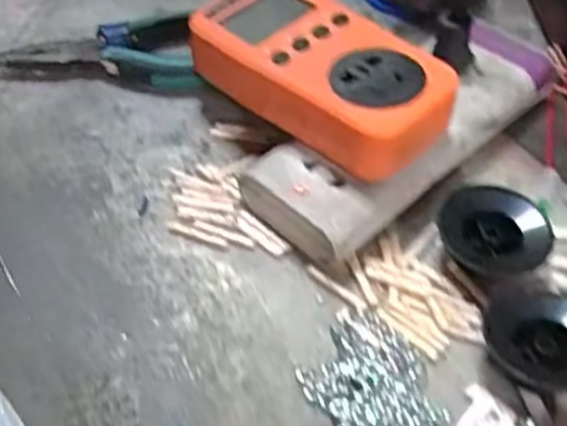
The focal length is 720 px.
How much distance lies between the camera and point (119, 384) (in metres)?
0.302

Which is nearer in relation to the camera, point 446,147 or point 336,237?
point 336,237

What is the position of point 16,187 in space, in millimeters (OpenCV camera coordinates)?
(-137, -13, 356)

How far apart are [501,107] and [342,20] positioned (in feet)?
0.302

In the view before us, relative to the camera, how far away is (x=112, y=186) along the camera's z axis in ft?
1.181

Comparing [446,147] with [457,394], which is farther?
[446,147]

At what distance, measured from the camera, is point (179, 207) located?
0.355 metres

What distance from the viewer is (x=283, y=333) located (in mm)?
324

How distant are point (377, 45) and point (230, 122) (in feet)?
0.296

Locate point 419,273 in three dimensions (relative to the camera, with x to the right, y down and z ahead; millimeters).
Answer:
(61, 27, 345)

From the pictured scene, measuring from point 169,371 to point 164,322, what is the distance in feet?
0.075

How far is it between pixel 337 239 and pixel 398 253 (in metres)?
0.040

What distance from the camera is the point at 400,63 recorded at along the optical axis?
338mm

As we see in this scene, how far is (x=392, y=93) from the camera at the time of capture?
0.324 metres

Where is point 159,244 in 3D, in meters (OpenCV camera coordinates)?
(-0.060, 0.015, 0.345)

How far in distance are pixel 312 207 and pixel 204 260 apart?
0.188 feet

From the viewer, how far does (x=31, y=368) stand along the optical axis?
300 millimetres

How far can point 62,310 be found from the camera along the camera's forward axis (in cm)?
32.0

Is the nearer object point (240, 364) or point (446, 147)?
point (240, 364)

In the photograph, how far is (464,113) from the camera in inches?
14.41

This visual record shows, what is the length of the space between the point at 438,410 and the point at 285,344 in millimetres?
66
